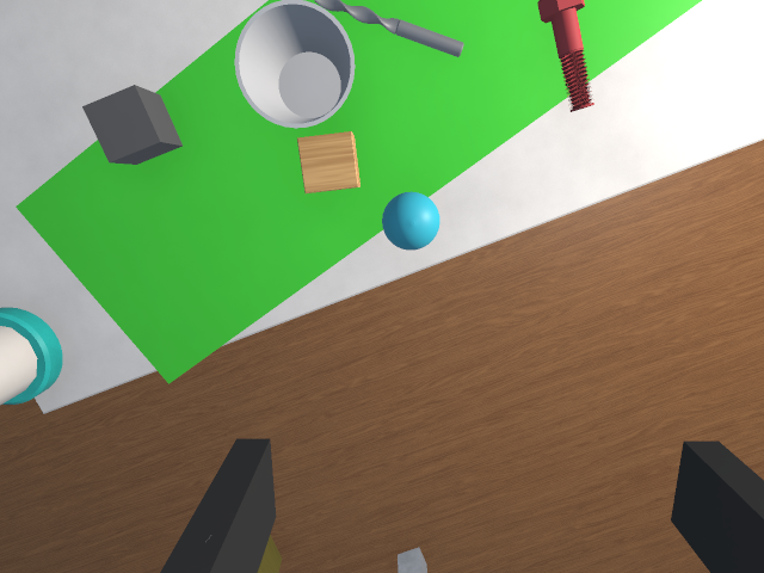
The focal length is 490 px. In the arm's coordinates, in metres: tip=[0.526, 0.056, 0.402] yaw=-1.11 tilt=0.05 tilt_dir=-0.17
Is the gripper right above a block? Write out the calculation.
Block: pixel (133, 125)
Spot straight below the gripper: (405, 261)
Gap right in the picture ≈ -0.213 m
Gap up in the picture ≈ 0.117 m
Picture right, in the arm's axes = (cos(yaw), sin(yaw)) = (cos(-1.11), sin(-1.11)) = (0.445, -0.896)
Picture up, in the arm's axes = (-sin(yaw), cos(yaw)) = (0.896, 0.445)
Move = gap right · picture right + gap up · picture up = -0.213 · (0.445, -0.896) + 0.117 · (0.896, 0.445) = (0.010, 0.243) m
Target = tip + move = (0.526, 0.056) + (0.010, 0.243) = (0.536, 0.299) m
Length of the move = √(0.010² + 0.243²) = 0.243 m
Lined up (within 0.02 m)? 0.243 ≥ 0.02, so no
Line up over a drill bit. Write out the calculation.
Drill bit: pixel (398, 26)
Spot straight below the gripper: (405, 261)
Gap right in the picture ≈ -0.006 m
Gap up in the picture ≈ 0.194 m
Picture right, in the arm's axes = (cos(yaw), sin(yaw)) = (cos(-1.11), sin(-1.11)) = (0.445, -0.896)
Picture up, in the arm's axes = (-sin(yaw), cos(yaw)) = (0.896, 0.445)
Move = gap right · picture right + gap up · picture up = -0.006 · (0.445, -0.896) + 0.194 · (0.896, 0.445) = (0.171, 0.092) m
Target = tip + move = (0.526, 0.056) + (0.171, 0.092) = (0.697, 0.148) m
Length of the move = √(0.171² + 0.092²) = 0.194 m
Lined up already (within 0.02 m)? 0.194 ≥ 0.02, so no
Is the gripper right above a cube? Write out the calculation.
Cube: pixel (328, 162)
Spot straight below the gripper: (405, 261)
Gap right in the picture ≈ -0.063 m
Gap up in the picture ≈ 0.087 m
Picture right, in the arm's axes = (cos(yaw), sin(yaw)) = (cos(-1.11), sin(-1.11)) = (0.445, -0.896)
Picture up, in the arm's axes = (-sin(yaw), cos(yaw)) = (0.896, 0.445)
Move = gap right · picture right + gap up · picture up = -0.063 · (0.445, -0.896) + 0.087 · (0.896, 0.445) = (0.050, 0.095) m
Target = tip + move = (0.526, 0.056) + (0.050, 0.095) = (0.576, 0.151) m
Length of the move = √(0.050² + 0.095²) = 0.107 m
Lined up (within 0.02 m)? 0.107 ≥ 0.02, so no
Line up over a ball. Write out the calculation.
Ball: pixel (411, 221)
Spot straight below the gripper: (405, 261)
Gap right in the picture ≈ 0.002 m
Gap up in the picture ≈ 0.040 m
Picture right, in the arm's axes = (cos(yaw), sin(yaw)) = (cos(-1.11), sin(-1.11)) = (0.445, -0.896)
Picture up, in the arm's axes = (-sin(yaw), cos(yaw)) = (0.896, 0.445)
Move = gap right · picture right + gap up · picture up = 0.002 · (0.445, -0.896) + 0.040 · (0.896, 0.445) = (0.037, 0.016) m
Target = tip + move = (0.526, 0.056) + (0.037, 0.016) = (0.563, 0.072) m
Length of the move = √(0.037² + 0.016²) = 0.040 m
Lined up already (within 0.02 m)? 0.040 ≥ 0.02, so no
